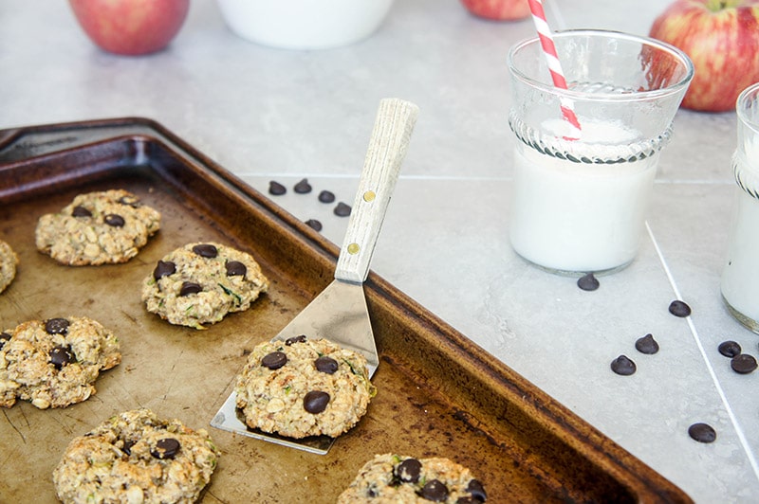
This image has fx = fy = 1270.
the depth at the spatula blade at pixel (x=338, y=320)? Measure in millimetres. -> 583 millimeters
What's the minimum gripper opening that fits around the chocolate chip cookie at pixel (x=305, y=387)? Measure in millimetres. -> 61 millimeters
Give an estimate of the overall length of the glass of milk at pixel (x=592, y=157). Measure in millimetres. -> 121 millimeters
